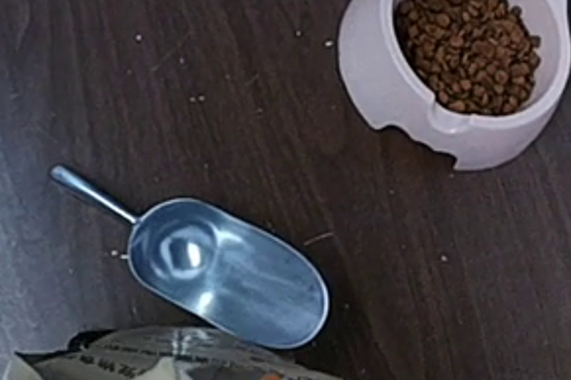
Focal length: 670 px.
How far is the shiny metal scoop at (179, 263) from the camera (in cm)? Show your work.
Physical size: about 5.6 cm
Endpoints: (163, 296), (209, 205)
Size in the image = sqrt((209 - 163)^2 + (296 - 205)^2) = 102 px
Depth = focal length * physical size / size in the image = 670 * 5.6 / 102 = 36.8 cm
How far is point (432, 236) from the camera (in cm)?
40.6
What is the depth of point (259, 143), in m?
0.42
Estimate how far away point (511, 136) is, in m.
0.39
